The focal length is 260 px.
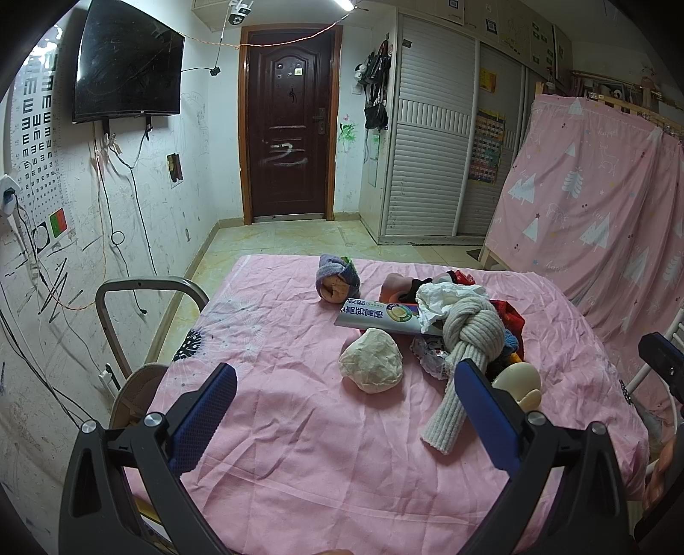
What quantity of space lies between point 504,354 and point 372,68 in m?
2.083

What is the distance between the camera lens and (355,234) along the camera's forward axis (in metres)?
2.360

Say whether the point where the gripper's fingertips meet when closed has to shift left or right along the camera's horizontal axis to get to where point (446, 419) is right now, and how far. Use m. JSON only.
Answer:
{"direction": "right", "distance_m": 0.078}

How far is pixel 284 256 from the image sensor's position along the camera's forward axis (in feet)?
1.337

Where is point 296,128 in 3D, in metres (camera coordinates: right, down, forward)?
(-0.431, -1.502, 2.066)

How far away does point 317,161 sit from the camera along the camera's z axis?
2.281m

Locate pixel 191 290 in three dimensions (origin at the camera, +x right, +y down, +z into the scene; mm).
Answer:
(-251, 0, 382)

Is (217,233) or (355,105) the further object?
(217,233)

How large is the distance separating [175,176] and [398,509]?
6.144 ft

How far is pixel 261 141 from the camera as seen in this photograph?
2.068m

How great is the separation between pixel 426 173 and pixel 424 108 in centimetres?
54.3

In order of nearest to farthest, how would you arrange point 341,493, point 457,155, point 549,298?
point 341,493
point 549,298
point 457,155

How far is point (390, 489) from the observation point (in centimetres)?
14.1

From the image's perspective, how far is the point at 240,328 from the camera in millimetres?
274

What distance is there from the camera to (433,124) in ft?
5.399

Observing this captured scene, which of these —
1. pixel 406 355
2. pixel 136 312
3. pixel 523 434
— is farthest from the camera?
pixel 136 312

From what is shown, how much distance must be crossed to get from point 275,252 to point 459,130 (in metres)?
1.813

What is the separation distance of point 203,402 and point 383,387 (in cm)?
15.7

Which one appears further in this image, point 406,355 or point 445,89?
point 445,89

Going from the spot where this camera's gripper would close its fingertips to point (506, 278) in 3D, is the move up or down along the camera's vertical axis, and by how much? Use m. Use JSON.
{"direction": "up", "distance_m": 0.056}

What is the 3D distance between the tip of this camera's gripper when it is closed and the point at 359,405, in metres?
0.096

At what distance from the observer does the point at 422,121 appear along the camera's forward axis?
1628 millimetres

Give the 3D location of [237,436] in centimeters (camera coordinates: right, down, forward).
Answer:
(-8.2, 11.3, 16.9)

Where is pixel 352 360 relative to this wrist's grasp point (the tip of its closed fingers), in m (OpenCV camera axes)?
(0.008, 0.022, 0.081)

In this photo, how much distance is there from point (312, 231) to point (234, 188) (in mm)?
887

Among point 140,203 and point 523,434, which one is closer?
point 523,434

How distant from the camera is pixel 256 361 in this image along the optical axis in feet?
0.772
